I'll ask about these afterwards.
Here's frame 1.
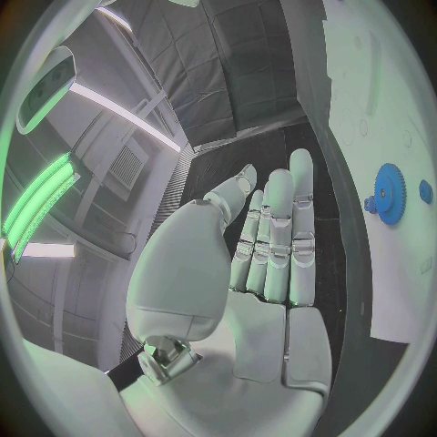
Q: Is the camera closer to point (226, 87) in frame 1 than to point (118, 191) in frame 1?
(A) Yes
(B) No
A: A
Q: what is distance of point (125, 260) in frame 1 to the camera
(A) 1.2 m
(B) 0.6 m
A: A
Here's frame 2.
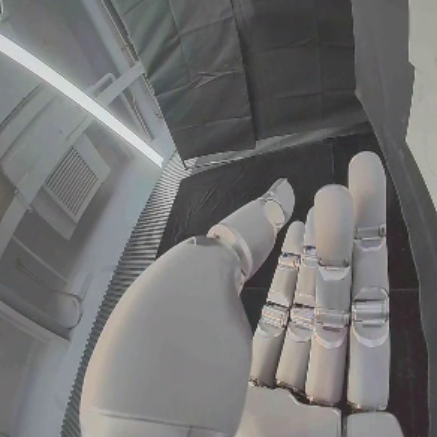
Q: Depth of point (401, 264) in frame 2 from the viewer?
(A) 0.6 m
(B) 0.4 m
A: A
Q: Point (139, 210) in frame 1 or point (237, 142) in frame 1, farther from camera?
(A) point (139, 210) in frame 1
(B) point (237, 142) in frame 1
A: A
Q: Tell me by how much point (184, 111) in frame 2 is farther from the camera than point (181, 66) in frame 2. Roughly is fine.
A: 0.2 m
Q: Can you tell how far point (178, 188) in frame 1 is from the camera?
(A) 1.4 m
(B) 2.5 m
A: A
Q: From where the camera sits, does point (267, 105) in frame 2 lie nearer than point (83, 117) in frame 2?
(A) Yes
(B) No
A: A
